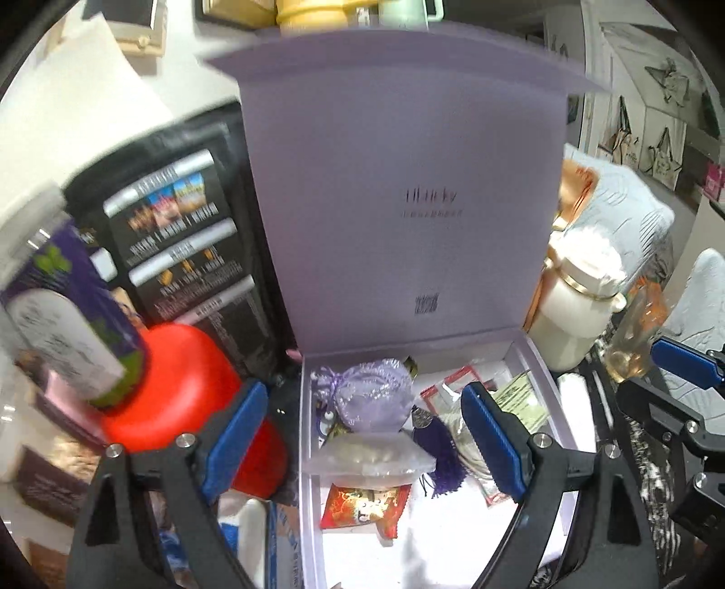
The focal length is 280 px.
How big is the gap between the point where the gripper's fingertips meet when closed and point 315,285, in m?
0.09

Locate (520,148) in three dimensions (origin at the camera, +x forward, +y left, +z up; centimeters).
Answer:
(13.7, -10.4, 10.2)

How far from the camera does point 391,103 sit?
12.2 centimetres

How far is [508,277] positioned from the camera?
0.20m

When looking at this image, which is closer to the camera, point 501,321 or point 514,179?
point 514,179

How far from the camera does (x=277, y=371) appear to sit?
0.888 ft

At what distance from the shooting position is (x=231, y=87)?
17.81 inches

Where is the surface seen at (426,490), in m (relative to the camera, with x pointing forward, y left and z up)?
(0.191, -0.055, -0.154)

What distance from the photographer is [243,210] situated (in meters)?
0.17

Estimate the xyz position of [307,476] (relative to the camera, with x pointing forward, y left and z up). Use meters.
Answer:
(0.180, 0.041, -0.129)

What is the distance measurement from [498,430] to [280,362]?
231mm

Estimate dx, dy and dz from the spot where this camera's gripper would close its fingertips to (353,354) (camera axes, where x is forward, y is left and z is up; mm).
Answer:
(109, 6, -7)

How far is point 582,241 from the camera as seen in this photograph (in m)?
0.18

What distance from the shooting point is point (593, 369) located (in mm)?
254

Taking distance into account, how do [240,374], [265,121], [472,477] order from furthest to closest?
[240,374]
[472,477]
[265,121]

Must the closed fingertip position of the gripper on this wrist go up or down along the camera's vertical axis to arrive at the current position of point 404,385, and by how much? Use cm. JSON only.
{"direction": "down", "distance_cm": 2.1}

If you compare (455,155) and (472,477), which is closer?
(455,155)

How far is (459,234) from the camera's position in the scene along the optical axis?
17.7 centimetres

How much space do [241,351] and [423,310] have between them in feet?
0.52

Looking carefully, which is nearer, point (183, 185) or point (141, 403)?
point (141, 403)

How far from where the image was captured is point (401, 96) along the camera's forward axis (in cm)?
11.9

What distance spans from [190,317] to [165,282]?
0.03 meters

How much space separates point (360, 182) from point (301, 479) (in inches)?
8.10

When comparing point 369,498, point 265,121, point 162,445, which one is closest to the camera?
point 162,445

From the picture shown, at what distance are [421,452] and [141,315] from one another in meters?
0.22

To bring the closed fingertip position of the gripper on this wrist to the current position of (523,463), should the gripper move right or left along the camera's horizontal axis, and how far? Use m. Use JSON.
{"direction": "right", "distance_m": 0.046}

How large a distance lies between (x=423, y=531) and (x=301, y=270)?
225mm
